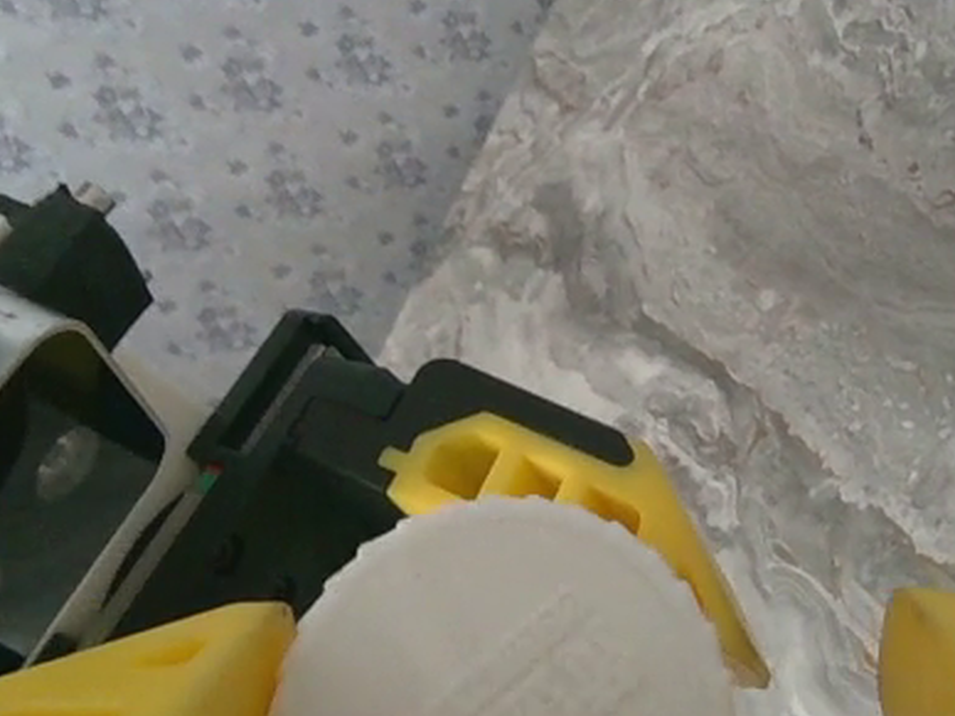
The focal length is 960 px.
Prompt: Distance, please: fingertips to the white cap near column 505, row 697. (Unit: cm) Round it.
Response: Distance is 1 cm.

